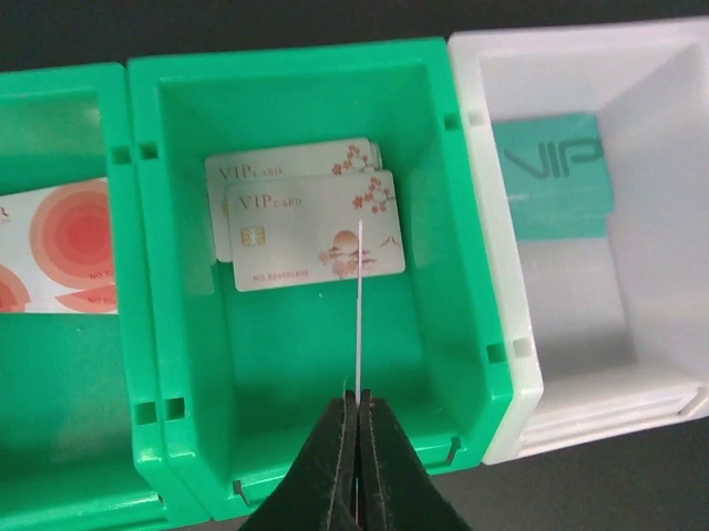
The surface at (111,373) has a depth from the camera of 8 inches.
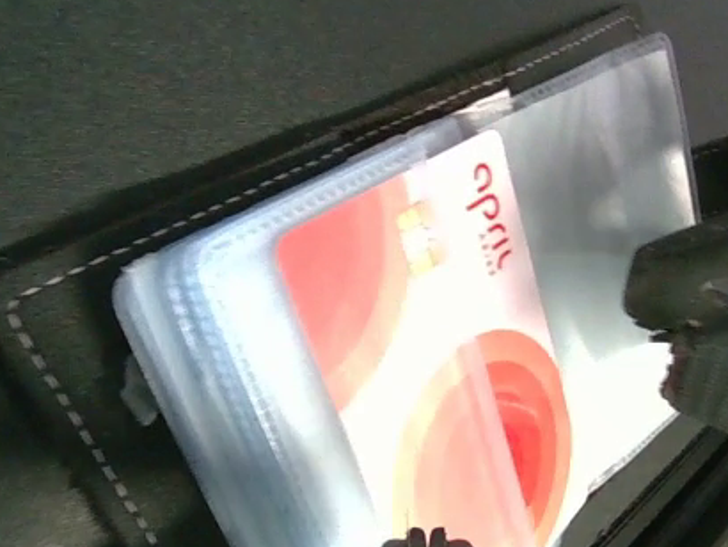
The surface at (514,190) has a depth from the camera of 5 inches.
